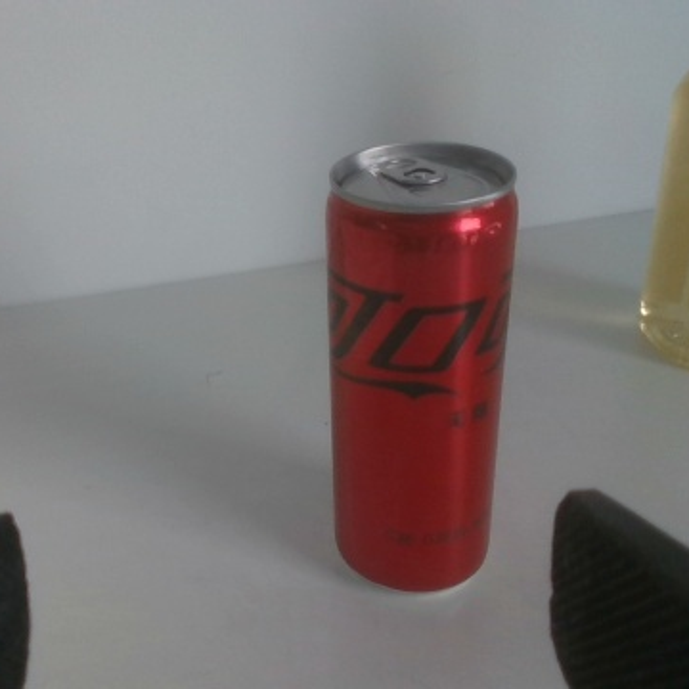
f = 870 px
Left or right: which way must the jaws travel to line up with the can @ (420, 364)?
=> right
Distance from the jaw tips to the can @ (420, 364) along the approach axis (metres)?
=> 0.134
